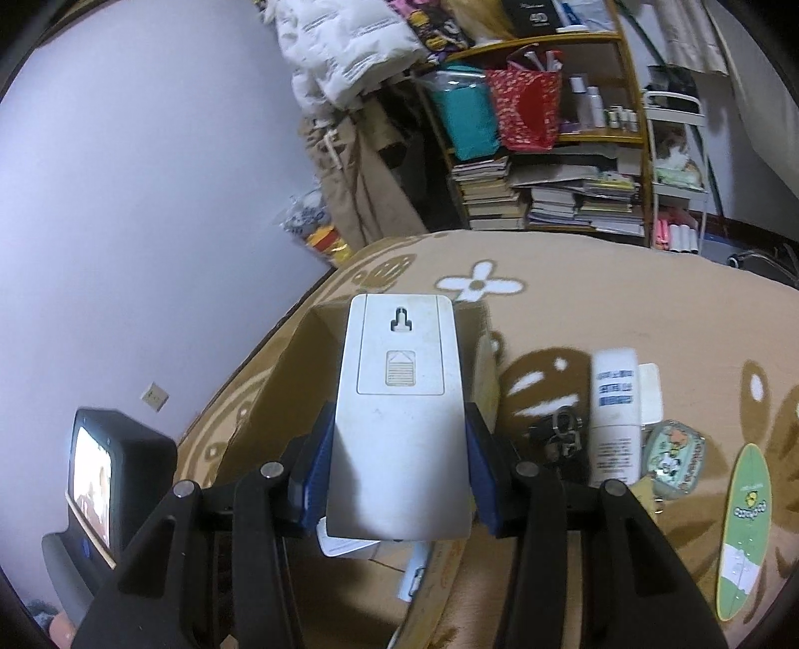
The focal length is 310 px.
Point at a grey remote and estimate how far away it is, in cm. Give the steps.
Position in the image: (399, 414)
Edges: (334, 416), (465, 419)
Size in pixels = sqrt((465 - 334)^2 + (419 - 416)^2) = 131 px
True size ≈ 4.7 cm
Depth = focal length * true size / size in pixels = 310 * 4.7 / 131 = 11.1 cm
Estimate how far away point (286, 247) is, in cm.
117.5
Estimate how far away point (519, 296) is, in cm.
32.2
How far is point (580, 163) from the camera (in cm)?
76.0
